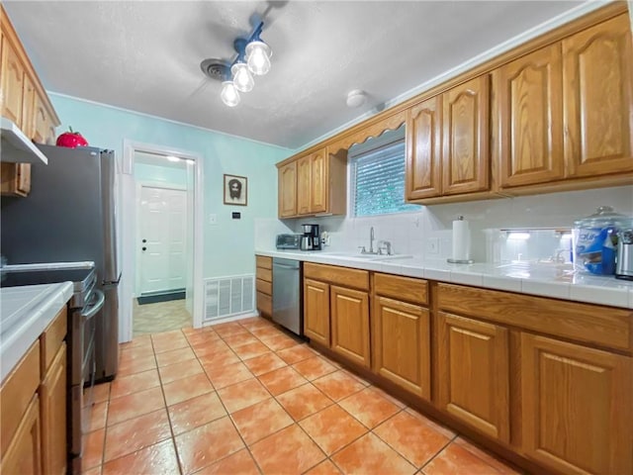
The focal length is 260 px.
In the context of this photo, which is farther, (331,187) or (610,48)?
(331,187)

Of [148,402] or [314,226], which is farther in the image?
[314,226]

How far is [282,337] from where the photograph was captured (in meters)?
2.71

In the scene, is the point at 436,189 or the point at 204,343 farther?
the point at 204,343

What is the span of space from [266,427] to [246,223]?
2.36m

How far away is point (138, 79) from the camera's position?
6.84 feet

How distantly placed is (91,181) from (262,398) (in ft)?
6.04

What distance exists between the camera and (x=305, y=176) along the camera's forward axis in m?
3.11

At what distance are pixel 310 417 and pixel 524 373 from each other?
3.69 feet

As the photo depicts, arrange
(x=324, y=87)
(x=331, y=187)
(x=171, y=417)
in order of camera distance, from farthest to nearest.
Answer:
1. (x=331, y=187)
2. (x=324, y=87)
3. (x=171, y=417)

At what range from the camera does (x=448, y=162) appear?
1741 millimetres

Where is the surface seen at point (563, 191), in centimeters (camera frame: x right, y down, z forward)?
(141, -26, 150)

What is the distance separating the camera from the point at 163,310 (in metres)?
3.68

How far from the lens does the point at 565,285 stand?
1.02 metres

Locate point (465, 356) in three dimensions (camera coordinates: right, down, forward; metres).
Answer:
(0.76, 0.61, 1.33)

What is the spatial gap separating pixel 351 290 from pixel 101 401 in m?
1.80

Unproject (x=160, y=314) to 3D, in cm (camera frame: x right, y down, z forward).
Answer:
(-209, 103, 351)

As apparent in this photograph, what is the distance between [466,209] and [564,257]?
0.62 m

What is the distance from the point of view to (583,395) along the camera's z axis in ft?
3.28

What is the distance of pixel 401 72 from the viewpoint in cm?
198

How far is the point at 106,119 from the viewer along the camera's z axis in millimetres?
2523

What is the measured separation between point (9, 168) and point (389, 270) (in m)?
2.28

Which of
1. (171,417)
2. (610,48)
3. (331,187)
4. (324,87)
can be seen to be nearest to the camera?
(610,48)
